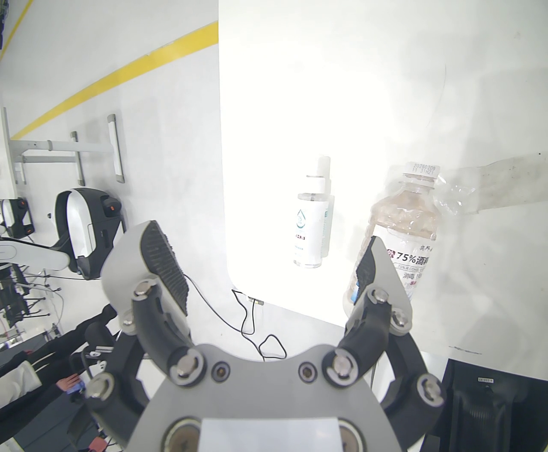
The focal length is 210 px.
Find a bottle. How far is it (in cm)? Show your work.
Position in the image: (313, 203)
Opposite edges: (308, 268), (314, 160)
Size in pixels = √((314 − 308)² + (268 − 160)²) = 108 px
Real size ≈ 13.8 cm
Distance = focal length × real size ÷ size in pixels = 210 × 13.8 ÷ 108 = 26.8 cm
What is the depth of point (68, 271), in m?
2.603
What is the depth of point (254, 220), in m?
0.332
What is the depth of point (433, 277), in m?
0.232
